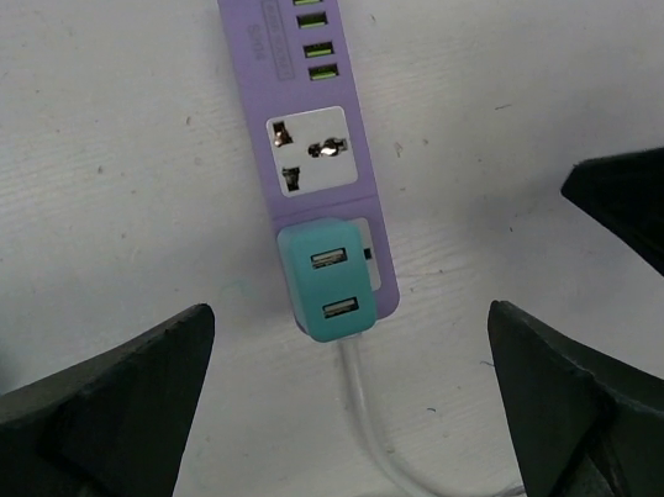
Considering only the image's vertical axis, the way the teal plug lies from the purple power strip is down.
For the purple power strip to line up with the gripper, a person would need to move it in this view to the right.
